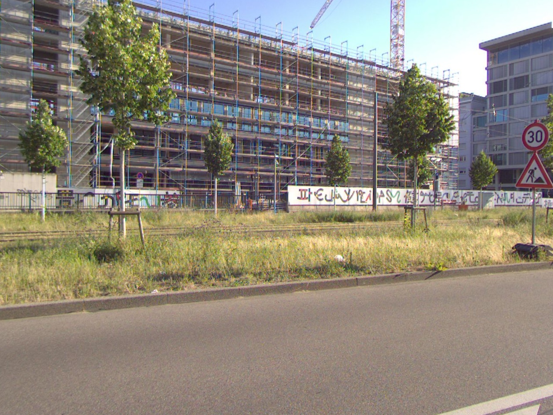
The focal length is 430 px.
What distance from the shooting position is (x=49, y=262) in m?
7.67

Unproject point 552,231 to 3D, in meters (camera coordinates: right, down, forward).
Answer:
(8.08, 0.66, 13.14)

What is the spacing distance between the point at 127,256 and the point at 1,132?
1404 inches

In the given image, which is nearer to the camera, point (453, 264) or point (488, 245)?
point (453, 264)

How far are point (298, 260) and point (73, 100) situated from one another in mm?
40023

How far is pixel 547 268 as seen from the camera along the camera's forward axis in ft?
28.7

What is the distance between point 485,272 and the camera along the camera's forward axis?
807 cm

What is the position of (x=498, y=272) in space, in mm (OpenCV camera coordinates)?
(4031, 1130, 8150)

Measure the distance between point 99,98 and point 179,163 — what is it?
127 ft

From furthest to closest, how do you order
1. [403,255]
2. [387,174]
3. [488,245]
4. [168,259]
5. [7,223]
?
[387,174]
[7,223]
[488,245]
[403,255]
[168,259]

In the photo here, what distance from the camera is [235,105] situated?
162ft

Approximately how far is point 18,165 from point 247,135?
79.7 ft

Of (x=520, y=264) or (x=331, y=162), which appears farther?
(x=331, y=162)

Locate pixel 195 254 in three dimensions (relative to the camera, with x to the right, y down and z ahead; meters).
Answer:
(-1.60, 0.87, 8.47)

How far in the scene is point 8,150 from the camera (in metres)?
37.9

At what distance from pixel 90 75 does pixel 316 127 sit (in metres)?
51.1

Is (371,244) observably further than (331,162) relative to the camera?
No

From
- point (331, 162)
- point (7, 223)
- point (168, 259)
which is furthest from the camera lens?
point (331, 162)

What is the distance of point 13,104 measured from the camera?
37.9 meters

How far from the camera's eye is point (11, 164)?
125 ft

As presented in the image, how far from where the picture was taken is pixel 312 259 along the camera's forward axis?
852 cm

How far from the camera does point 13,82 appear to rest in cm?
3779

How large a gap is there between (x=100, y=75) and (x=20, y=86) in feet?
120
